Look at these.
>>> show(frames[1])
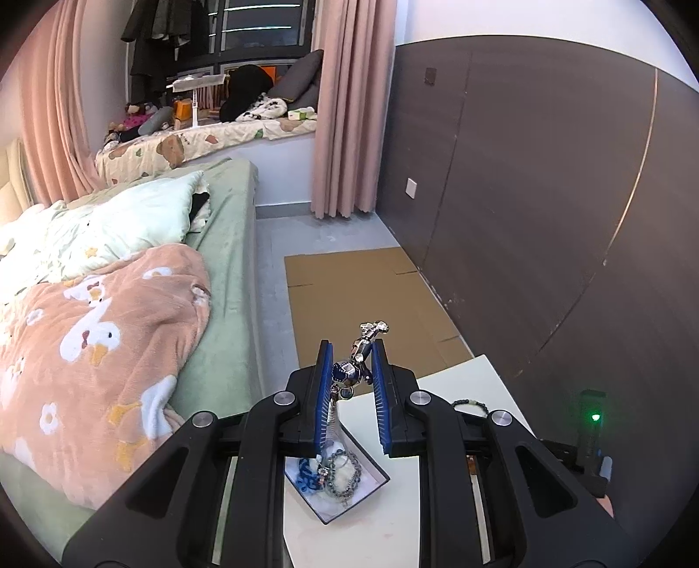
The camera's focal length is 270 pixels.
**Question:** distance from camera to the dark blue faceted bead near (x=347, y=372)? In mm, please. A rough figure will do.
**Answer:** 117 mm

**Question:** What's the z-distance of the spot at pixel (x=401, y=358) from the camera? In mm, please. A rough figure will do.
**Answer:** 1005 mm

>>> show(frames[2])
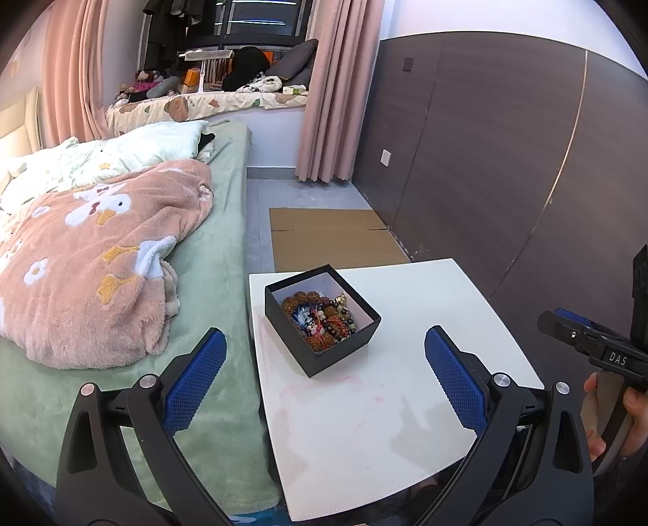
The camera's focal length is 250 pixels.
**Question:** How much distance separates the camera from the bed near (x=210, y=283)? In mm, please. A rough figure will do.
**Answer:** 379 mm

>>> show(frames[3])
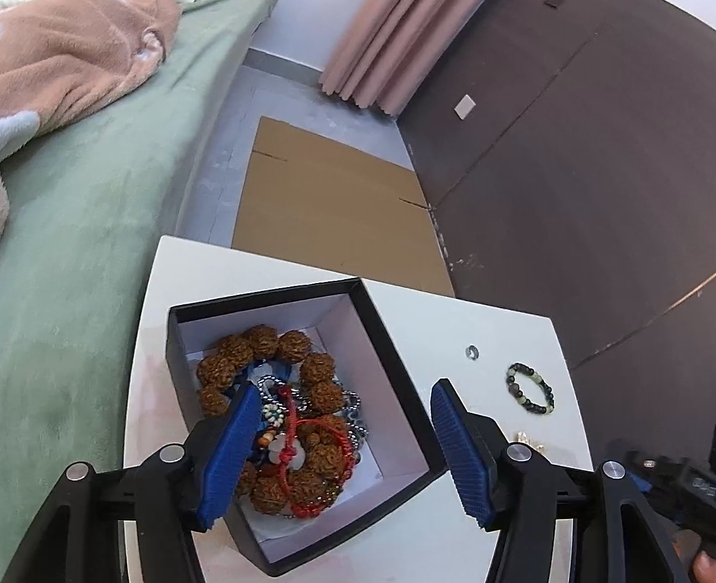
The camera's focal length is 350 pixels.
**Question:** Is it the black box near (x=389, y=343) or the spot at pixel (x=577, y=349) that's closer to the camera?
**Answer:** the black box near (x=389, y=343)

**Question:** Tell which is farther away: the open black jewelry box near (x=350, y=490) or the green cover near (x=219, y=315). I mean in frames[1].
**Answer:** the green cover

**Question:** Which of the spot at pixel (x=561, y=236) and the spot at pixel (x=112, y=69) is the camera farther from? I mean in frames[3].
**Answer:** the spot at pixel (x=561, y=236)

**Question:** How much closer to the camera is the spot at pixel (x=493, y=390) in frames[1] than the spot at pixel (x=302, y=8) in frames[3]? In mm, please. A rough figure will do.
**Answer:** 685 mm

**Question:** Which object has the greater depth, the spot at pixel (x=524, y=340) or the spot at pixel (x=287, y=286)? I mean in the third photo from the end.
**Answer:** the spot at pixel (x=287, y=286)

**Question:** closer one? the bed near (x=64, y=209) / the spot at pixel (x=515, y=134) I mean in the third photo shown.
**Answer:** the bed near (x=64, y=209)

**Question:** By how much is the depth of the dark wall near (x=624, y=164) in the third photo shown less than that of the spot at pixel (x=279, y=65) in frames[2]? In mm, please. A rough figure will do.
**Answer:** 926 mm

